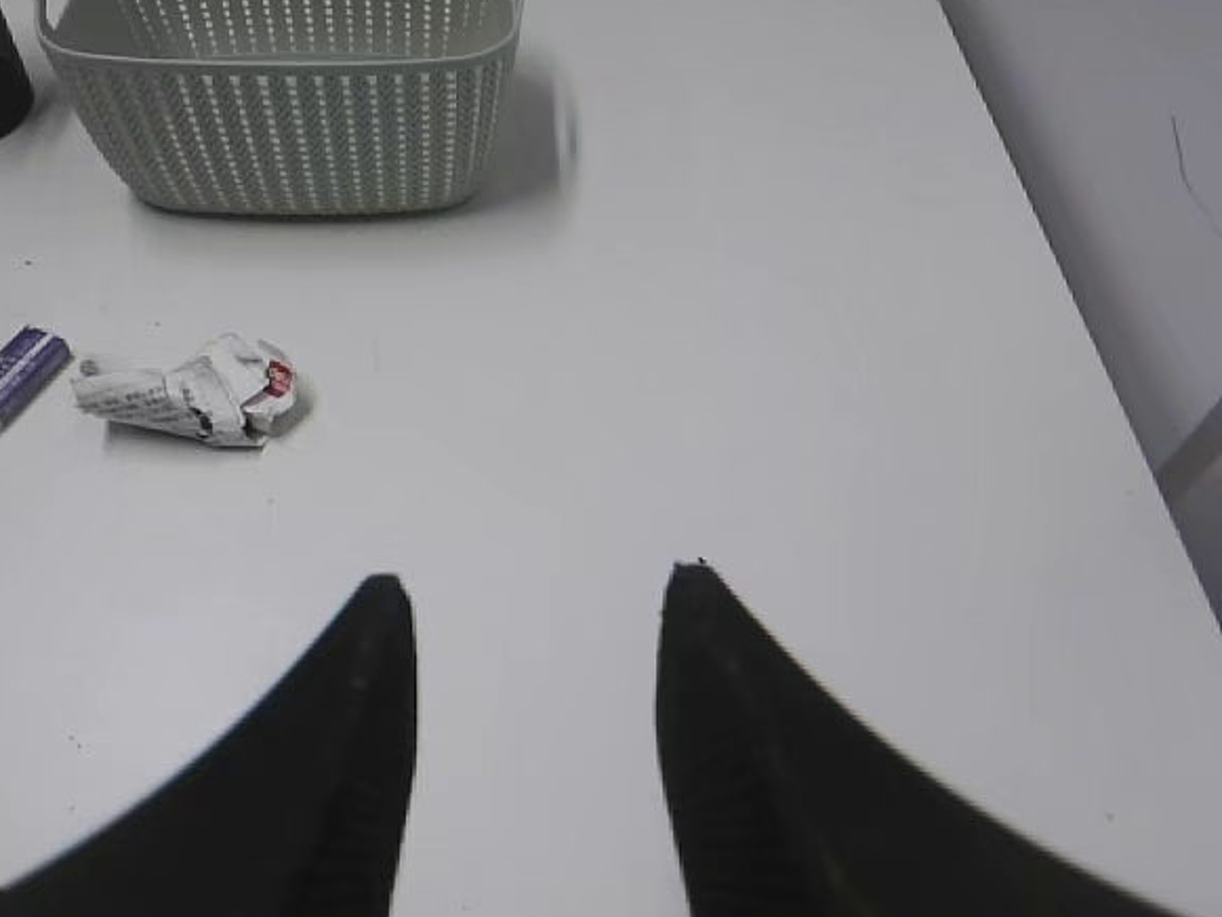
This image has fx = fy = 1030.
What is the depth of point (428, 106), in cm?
44.7
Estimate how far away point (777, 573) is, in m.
0.392
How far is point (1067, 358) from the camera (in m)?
0.466
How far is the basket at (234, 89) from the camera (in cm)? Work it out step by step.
Real size ≈ 18.4 cm
Edges: (68, 91), (503, 91)
Size in pixels = 503 − 68 = 435 px
Depth = focal length × real size / size in pixels = 1030 × 18.4 / 435 = 43.6 cm
